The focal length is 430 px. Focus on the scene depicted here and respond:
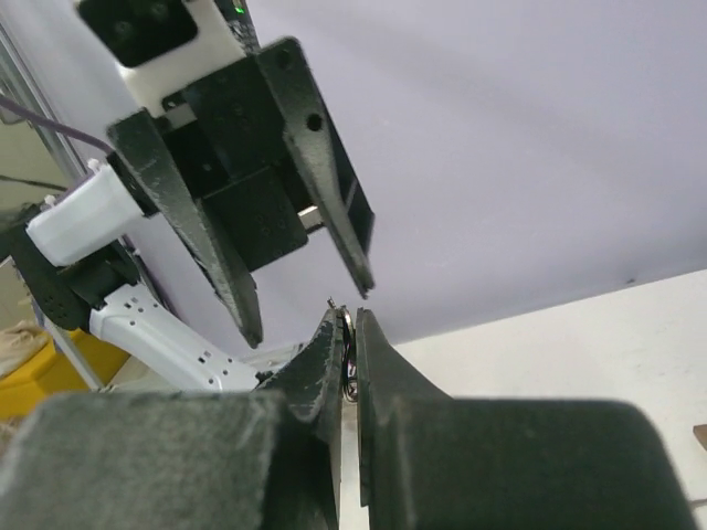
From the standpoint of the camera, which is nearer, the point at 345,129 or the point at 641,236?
the point at 345,129

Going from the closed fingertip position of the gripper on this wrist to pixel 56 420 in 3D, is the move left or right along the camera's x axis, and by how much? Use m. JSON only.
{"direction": "left", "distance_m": 0.022}

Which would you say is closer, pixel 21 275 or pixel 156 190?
pixel 156 190

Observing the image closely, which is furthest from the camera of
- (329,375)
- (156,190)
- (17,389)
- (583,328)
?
(17,389)

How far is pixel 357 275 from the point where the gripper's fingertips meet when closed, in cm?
2.7

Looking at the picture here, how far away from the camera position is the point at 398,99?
2.091 feet

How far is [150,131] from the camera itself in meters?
0.195

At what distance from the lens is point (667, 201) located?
698 mm

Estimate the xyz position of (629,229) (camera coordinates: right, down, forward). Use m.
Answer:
(0.464, -0.066, 0.721)

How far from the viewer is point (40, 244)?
1.387ft

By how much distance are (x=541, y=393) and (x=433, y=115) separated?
1.381 feet

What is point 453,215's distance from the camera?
71.7cm

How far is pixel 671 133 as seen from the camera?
2.135 ft

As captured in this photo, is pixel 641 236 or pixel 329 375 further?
pixel 641 236

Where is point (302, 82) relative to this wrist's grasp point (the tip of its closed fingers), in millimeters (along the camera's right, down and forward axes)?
(-23, -103, 47)

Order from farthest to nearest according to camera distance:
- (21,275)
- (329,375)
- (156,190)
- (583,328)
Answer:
(583,328), (21,275), (156,190), (329,375)

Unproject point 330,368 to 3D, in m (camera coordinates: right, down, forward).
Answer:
(-0.005, 0.021, 0.092)

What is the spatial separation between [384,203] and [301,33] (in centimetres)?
27.8

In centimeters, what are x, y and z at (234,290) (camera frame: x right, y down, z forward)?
(-5.0, 0.9, 17.7)

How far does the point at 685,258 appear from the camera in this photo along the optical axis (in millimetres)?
742

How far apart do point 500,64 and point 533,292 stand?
391 millimetres

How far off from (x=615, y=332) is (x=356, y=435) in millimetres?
389

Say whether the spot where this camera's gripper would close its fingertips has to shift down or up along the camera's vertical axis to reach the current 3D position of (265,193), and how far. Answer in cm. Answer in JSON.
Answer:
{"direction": "up", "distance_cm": 5.7}

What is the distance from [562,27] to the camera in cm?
59.2

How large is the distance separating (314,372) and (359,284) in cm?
8.5

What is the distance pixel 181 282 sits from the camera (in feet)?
2.542

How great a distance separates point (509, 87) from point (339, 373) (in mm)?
650
